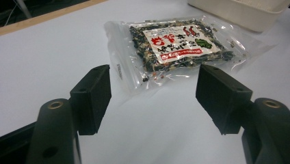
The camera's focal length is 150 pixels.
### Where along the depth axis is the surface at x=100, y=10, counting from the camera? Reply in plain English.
From the viewpoint of this photo, the surface at x=100, y=10 is 37.6 cm away.

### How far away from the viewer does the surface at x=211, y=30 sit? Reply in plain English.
The estimated depth of the surface at x=211, y=30 from the camera is 31.9 cm.

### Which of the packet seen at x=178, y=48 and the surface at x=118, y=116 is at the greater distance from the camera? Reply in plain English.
Between the packet seen at x=178, y=48 and the surface at x=118, y=116, the more distant from the lens is the packet seen at x=178, y=48.

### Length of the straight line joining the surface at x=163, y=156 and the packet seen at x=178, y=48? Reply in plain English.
The distance of the surface at x=163, y=156 from the packet seen at x=178, y=48 is about 18.1 cm.

